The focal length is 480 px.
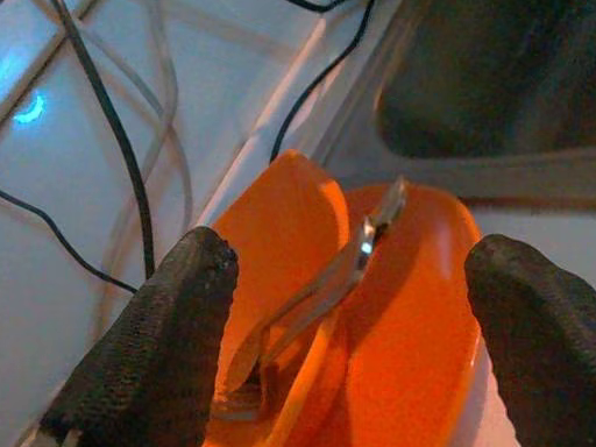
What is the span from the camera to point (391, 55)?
0.39m

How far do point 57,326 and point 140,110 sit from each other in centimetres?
17.6

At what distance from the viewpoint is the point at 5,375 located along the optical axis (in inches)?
13.53

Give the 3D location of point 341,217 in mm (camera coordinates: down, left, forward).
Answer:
(-2, -17, 185)

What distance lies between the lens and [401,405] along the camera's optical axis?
0.602 feet

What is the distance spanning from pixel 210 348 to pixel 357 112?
0.32 metres

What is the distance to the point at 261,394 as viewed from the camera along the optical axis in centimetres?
25.1

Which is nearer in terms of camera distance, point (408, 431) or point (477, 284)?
point (477, 284)

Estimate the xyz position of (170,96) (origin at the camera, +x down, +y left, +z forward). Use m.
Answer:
(-0.103, 0.104, 0.386)

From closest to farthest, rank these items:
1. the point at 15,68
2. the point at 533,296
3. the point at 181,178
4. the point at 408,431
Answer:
1. the point at 533,296
2. the point at 408,431
3. the point at 15,68
4. the point at 181,178

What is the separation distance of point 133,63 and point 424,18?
238 mm

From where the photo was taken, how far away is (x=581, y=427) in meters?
0.06

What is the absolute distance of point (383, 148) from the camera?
1.078ft

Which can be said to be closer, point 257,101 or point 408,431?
point 408,431

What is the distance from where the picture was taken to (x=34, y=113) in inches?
13.28

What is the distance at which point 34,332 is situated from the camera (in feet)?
1.14

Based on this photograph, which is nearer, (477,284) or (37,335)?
(477,284)

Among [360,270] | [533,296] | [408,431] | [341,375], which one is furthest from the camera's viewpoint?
[341,375]

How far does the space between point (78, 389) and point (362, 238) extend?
0.09 meters

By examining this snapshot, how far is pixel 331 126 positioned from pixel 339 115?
1.1 cm

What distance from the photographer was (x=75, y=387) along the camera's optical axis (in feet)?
0.20

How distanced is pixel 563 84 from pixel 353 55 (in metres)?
0.20

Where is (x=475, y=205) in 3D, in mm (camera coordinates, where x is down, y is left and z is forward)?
(-8, -84, 222)
